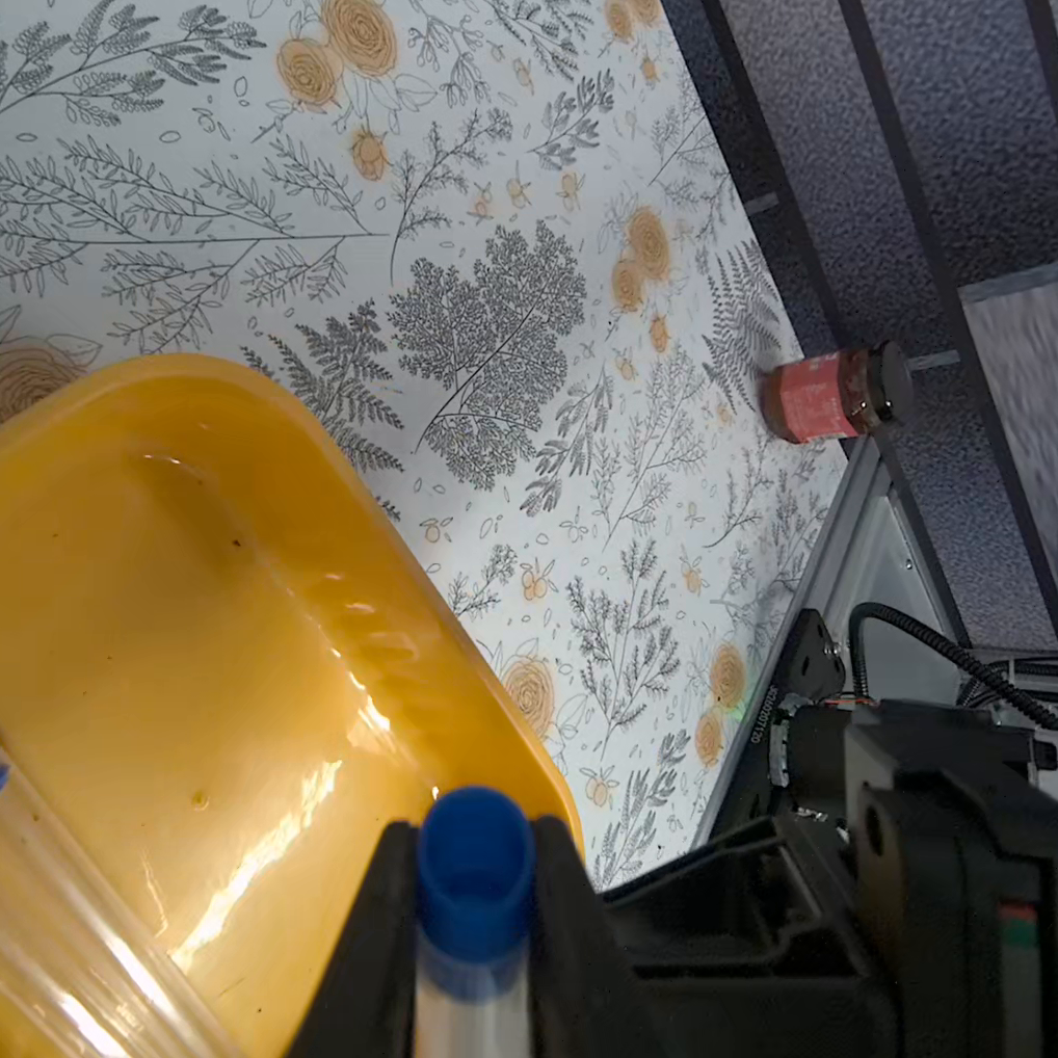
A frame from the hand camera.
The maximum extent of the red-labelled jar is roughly 0.097 m.
